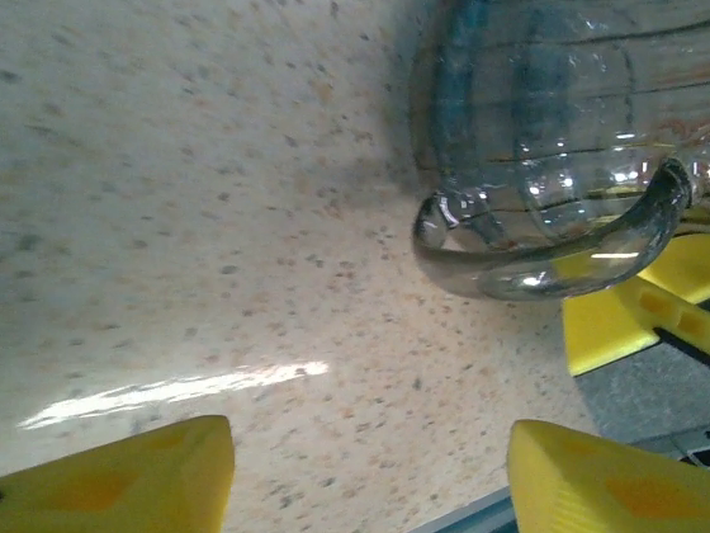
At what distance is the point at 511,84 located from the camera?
133 millimetres

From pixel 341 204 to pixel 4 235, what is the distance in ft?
0.289

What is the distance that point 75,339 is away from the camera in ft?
0.387

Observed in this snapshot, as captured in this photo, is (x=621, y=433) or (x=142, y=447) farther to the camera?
(x=621, y=433)

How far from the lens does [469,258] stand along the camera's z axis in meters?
0.118

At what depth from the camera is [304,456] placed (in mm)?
163

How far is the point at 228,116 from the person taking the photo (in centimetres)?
13.1

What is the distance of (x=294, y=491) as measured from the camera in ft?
0.535

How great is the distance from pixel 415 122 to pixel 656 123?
68mm

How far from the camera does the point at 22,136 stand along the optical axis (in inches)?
4.16

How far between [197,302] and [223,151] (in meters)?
0.041

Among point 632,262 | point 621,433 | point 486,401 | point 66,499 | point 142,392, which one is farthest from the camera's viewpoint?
point 486,401

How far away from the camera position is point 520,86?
5.19 inches

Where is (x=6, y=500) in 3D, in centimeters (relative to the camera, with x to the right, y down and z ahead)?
(-4.4, 2.9, 6.2)

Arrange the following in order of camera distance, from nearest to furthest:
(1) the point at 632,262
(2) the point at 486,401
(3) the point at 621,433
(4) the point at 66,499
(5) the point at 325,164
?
(4) the point at 66,499 → (1) the point at 632,262 → (5) the point at 325,164 → (3) the point at 621,433 → (2) the point at 486,401

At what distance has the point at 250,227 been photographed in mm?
140

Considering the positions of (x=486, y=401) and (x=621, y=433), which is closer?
(x=621, y=433)

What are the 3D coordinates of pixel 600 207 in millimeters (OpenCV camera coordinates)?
(66, -16, 130)

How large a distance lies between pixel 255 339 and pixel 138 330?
0.108 feet

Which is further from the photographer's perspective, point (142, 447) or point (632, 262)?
point (632, 262)

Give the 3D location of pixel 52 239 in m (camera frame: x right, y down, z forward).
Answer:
(-0.069, -0.006, 0.112)

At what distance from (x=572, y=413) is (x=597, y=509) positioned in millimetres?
226

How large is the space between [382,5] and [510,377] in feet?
0.534
